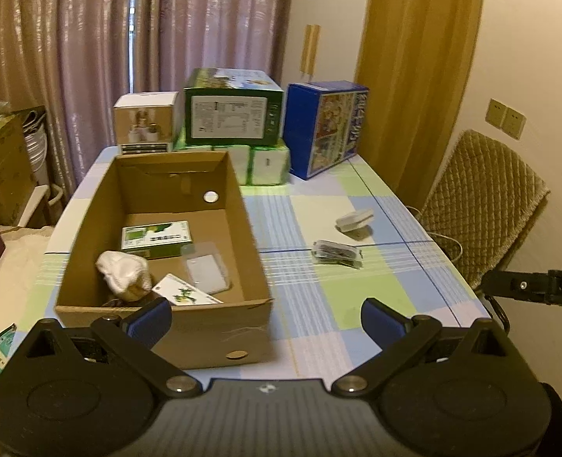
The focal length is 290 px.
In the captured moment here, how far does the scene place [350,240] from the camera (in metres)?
0.566

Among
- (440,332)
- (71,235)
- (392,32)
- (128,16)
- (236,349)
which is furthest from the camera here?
(128,16)

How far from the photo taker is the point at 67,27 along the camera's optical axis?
0.927 meters

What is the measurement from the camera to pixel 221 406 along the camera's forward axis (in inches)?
2.04

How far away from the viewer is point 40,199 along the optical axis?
104.4 centimetres

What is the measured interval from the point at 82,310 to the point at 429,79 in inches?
44.15

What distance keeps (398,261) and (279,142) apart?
0.374 m

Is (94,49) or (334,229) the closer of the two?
(334,229)

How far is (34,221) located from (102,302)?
1.098m

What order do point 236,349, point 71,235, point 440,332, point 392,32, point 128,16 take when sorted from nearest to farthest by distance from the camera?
point 440,332
point 236,349
point 71,235
point 392,32
point 128,16

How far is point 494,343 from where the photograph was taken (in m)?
0.068

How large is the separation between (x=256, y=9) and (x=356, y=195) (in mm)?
1242

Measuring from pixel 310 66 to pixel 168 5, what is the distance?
82.4cm

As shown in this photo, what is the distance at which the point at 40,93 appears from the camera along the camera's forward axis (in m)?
1.086

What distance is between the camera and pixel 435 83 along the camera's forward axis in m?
0.854

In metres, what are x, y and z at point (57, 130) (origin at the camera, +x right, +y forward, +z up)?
(-1.249, 1.218, 0.557)

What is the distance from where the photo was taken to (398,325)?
0.314ft

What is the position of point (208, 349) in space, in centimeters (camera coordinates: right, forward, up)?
(-7.7, 28.7, -12.9)

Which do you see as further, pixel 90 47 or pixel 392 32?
pixel 90 47

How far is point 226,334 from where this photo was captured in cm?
27.6

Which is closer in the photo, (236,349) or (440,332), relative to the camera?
(440,332)

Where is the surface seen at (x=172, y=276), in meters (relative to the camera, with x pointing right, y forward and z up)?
(-0.155, 0.393, -0.068)

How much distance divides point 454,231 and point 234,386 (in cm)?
111.4
